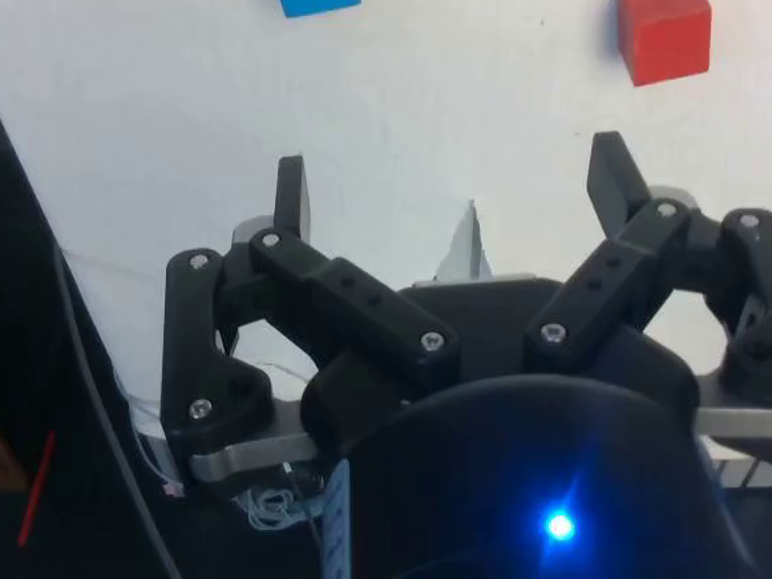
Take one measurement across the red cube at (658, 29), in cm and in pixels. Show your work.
True size ≈ 6.1 cm
Endpoints: (619, 38), (712, 18)
Size in the image = √((712 - 619)² + (38 - 18)²) = 95 px
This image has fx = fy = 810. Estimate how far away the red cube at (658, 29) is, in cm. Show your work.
Distance = focal length × true size / size in the image = 810 × 6.1 / 95 = 52.0 cm
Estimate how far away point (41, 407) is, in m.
1.211
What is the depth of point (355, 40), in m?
0.584
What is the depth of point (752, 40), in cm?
57.9
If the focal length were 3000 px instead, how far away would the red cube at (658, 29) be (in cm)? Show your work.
Distance = focal length × true size / size in the image = 3000 × 6.1 / 95 = 192.6 cm
